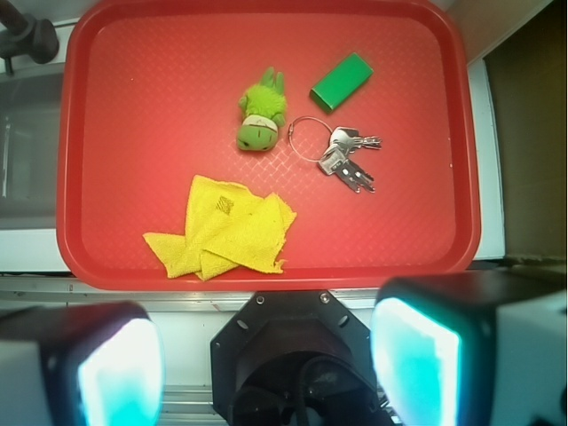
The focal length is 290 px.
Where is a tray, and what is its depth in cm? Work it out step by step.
Location: (124, 134)
Opposite edges: (59, 145), (474, 145)
Span in the image = 474 - 59 = 415 px
Physical span ≈ 41.2 cm
Distance from the camera = focal length × physical span / span in the image = 290 × 41.2 / 415 = 28.8 cm
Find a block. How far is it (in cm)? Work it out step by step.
Location: (341, 82)
Opposite edges: (332, 71), (352, 93)
Span in the image = √((352 - 332)² + (93 - 71)²) = 30 px
Physical span ≈ 3.0 cm
Distance from the camera = focal length × physical span / span in the image = 290 × 3.0 / 30 = 29.0 cm
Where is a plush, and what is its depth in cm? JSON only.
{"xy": [261, 121], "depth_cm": 26.3}
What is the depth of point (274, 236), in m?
0.277
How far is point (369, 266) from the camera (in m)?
0.289
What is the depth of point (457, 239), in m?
0.291
